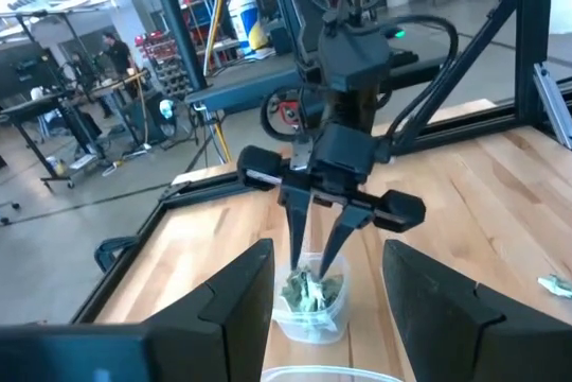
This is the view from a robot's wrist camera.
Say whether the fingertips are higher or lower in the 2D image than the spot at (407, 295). Higher.
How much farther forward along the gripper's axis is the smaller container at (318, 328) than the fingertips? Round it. Roughly 7 in.
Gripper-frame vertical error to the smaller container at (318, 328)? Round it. 7 in down.
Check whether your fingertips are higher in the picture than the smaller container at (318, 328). Yes.
